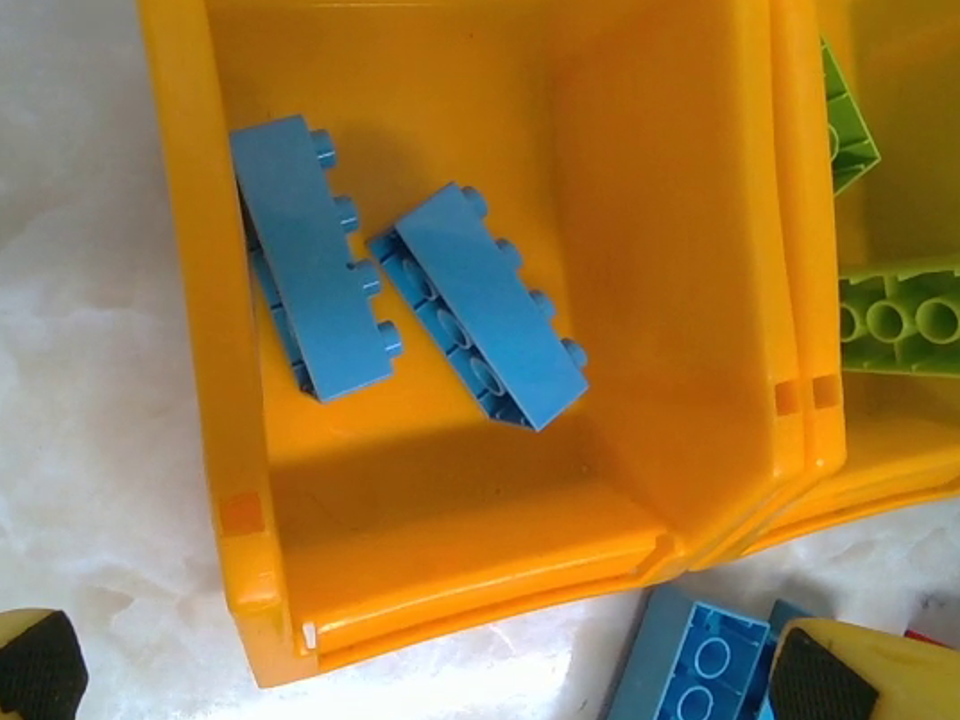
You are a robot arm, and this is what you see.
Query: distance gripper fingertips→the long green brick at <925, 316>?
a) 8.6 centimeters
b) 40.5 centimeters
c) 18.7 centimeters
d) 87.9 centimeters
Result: c) 18.7 centimeters
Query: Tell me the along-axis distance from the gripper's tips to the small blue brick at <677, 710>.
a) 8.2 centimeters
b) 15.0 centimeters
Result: a) 8.2 centimeters
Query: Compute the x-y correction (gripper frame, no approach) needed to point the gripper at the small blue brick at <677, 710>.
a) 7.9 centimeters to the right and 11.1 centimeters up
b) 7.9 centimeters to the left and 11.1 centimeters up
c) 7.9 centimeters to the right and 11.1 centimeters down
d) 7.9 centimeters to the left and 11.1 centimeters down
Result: c) 7.9 centimeters to the right and 11.1 centimeters down
